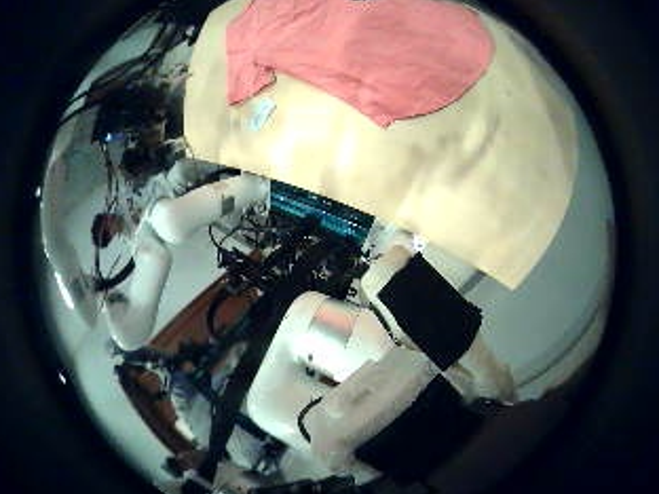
From the lens, the surface at <233, 260> is about 27 cm away.
In camera coordinates, the surface at <224, 159> has a depth of 41 cm.
The distance from the camera to the surface at <438, 229> exceeds that to the surface at <459, 191> by 5 cm.
Comparing the surface at <334, 220> with the surface at <193, 305>, the object at greater depth is the surface at <193, 305>.
